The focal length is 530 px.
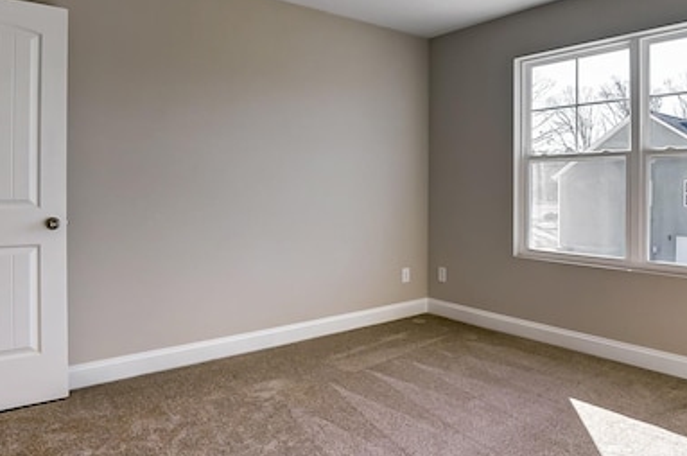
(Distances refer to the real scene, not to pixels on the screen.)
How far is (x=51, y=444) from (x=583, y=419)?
8.08 feet

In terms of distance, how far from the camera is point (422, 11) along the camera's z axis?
3953 mm

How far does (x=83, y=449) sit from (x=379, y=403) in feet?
4.43

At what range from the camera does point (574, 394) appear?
9.39ft

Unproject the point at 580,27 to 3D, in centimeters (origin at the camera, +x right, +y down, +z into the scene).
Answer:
(165, -140, 342)

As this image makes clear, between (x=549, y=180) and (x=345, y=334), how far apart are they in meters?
1.97

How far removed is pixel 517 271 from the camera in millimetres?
4010

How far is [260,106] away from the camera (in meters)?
3.83

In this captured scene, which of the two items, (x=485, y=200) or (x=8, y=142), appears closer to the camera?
(x=8, y=142)

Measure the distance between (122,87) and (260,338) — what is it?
1877mm

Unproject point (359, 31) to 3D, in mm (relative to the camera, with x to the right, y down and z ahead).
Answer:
(145, -1614, 4270)

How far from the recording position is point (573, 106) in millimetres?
3641

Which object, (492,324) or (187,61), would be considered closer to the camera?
(187,61)

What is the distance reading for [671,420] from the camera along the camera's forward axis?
8.13ft

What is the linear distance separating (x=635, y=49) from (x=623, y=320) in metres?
1.78

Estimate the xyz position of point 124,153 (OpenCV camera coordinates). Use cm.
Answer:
(-128, -46, 338)

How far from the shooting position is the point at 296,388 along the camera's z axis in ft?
10.4

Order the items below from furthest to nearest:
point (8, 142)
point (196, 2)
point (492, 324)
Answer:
point (492, 324) → point (196, 2) → point (8, 142)

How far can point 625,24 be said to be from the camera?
10.4 feet

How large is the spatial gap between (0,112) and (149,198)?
86 cm

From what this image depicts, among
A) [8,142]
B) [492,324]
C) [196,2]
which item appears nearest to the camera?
[8,142]

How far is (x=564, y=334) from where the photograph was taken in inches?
144

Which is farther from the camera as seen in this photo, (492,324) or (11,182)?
(492,324)
